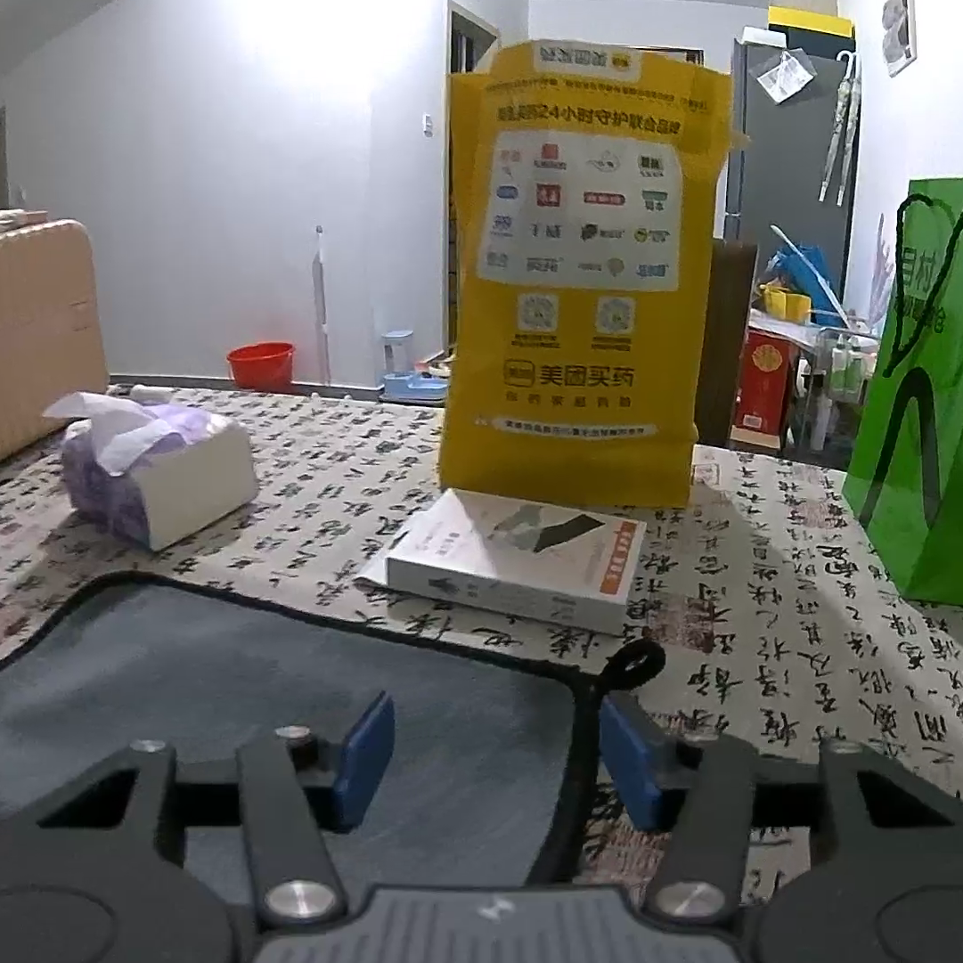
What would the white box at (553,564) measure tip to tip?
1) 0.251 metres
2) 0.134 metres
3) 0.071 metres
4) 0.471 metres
2

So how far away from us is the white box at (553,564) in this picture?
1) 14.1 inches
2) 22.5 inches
1

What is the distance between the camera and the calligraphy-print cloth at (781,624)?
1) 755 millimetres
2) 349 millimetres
2

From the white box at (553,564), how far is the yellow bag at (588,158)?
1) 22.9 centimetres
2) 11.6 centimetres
1

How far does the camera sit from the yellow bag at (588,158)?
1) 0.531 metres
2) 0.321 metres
2

